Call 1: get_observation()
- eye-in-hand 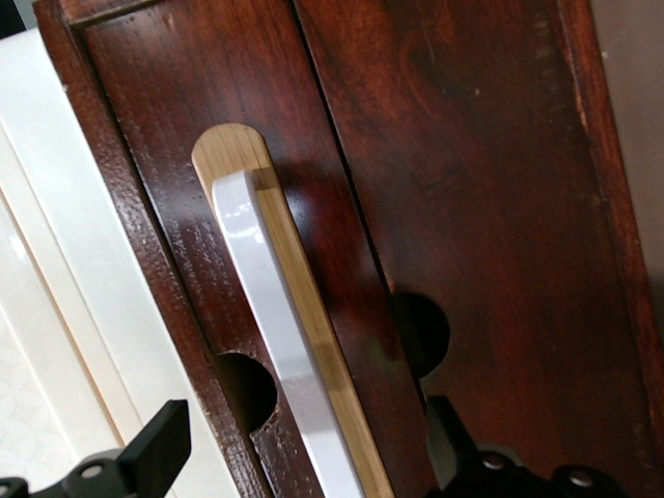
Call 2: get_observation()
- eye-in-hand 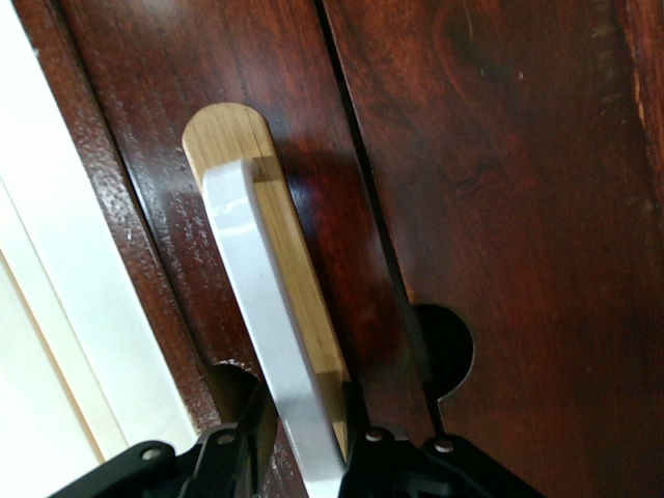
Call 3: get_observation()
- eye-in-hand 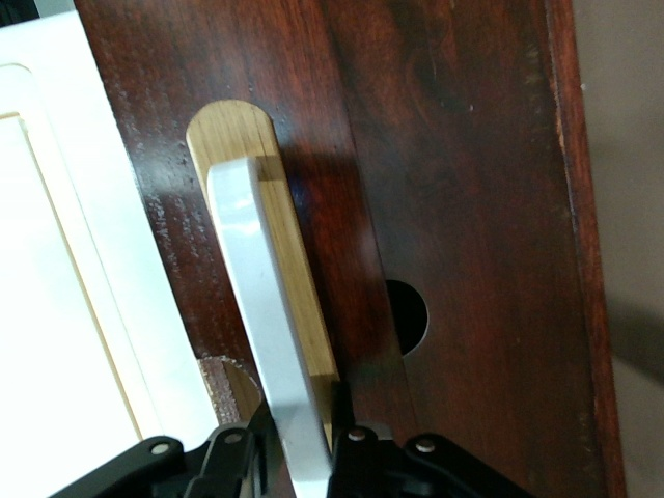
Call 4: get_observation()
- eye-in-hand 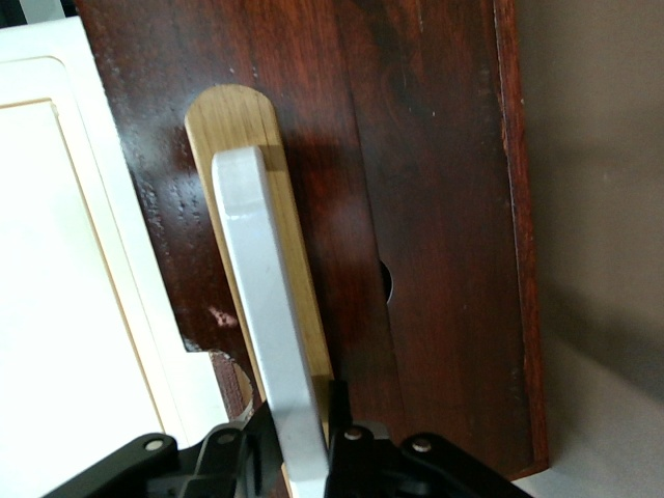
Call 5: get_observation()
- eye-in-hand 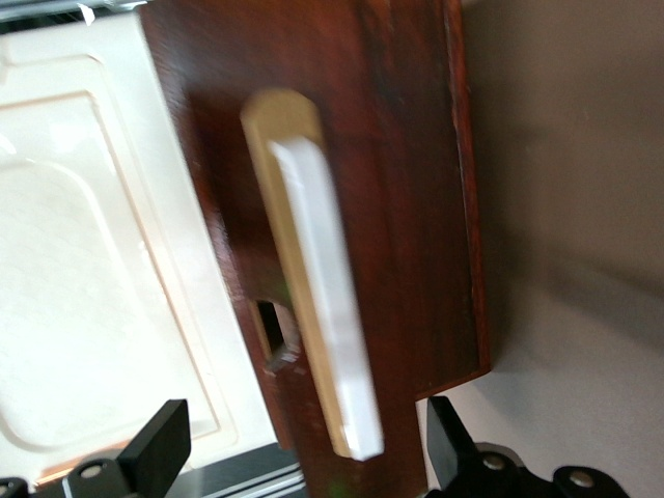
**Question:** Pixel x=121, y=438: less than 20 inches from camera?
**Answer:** Yes.

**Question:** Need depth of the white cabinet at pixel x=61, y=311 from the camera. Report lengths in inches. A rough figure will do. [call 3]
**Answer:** 8 inches.

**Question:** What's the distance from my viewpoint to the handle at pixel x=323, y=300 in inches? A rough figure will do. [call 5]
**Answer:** 7 inches.

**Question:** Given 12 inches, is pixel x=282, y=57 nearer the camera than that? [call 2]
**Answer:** Yes.

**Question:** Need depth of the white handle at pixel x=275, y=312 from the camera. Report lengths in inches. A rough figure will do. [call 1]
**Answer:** 6 inches.

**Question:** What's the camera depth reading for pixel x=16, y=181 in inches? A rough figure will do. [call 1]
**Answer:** 6 inches.

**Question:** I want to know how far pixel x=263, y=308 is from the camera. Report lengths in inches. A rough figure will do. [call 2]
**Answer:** 5 inches.

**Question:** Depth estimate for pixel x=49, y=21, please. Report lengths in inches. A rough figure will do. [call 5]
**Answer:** 9 inches.

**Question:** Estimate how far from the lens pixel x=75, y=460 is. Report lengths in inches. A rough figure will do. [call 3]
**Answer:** 8 inches.

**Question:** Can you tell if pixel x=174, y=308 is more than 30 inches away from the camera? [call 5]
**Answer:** No.

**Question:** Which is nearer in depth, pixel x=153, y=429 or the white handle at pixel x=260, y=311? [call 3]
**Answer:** The white handle at pixel x=260, y=311.

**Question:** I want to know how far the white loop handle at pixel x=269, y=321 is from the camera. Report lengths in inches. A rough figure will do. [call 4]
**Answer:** 5 inches.

